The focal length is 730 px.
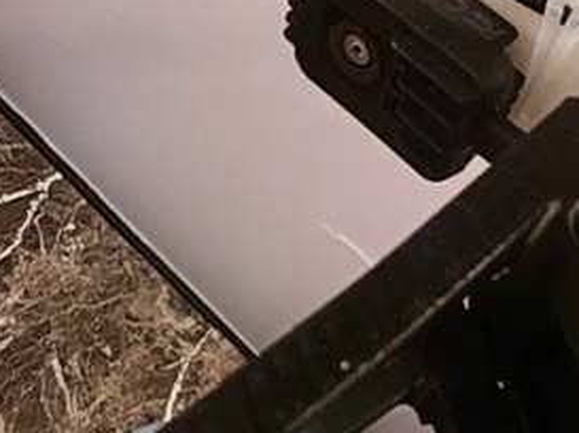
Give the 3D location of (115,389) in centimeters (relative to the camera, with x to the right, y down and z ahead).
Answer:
(-11.7, 11.6, 47.2)

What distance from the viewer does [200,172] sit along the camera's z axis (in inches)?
24.01

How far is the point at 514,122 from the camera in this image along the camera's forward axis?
0.15 m

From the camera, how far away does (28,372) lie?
0.43m

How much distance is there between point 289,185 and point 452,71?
45.1cm

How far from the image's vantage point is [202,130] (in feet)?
1.95

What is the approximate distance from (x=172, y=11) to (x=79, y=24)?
0.09m

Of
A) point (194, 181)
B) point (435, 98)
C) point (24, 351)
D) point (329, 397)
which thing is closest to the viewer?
point (329, 397)

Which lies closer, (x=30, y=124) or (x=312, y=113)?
(x=312, y=113)

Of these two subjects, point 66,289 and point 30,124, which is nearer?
point 66,289

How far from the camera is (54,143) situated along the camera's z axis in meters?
0.64

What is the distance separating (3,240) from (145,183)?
17.1 cm

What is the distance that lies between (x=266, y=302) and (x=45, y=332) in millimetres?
227

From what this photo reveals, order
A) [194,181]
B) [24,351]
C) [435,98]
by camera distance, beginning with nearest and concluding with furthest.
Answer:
1. [435,98]
2. [24,351]
3. [194,181]

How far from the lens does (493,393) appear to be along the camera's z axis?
121mm

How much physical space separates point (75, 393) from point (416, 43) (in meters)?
0.38

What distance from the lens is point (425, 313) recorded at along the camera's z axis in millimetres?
88

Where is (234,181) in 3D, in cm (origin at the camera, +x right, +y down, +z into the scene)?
(-4.6, -2.9, 60.4)

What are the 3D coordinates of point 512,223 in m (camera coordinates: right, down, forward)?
(0.029, 0.001, 0.092)

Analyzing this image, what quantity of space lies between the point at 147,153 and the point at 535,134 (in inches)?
21.41

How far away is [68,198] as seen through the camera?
556mm

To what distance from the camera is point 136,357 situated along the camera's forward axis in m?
0.50

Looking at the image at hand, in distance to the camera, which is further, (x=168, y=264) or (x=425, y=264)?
(x=168, y=264)
